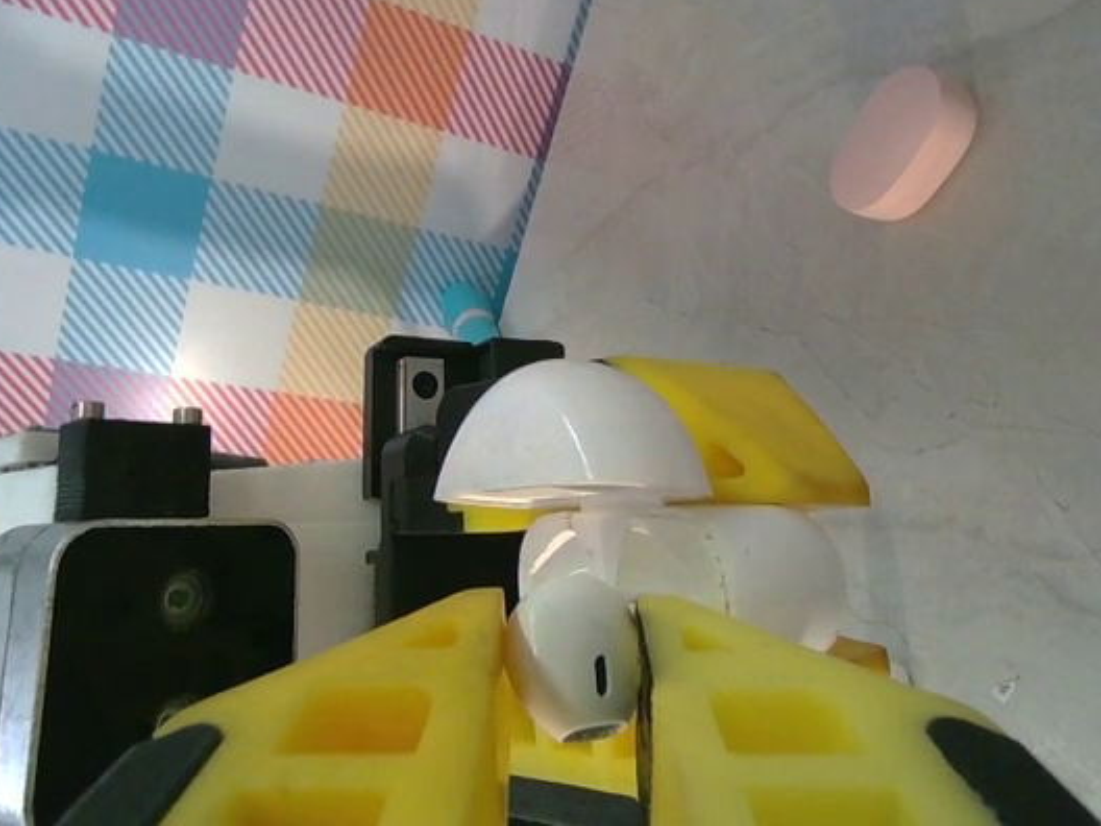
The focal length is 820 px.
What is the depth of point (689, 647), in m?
0.076
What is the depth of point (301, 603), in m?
0.152
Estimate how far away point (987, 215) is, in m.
0.291
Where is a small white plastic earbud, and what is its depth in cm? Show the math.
Position in the image: (572, 639)
Opposite edges: (561, 578), (584, 739)
Size in pixels = sqrt((584 - 561)^2 + (739 - 578)^2) = 163 px
Actual size ≈ 1.6 cm
Distance = focal length * actual size / size in pixels = 820 * 1.6 / 163 = 8.0 cm
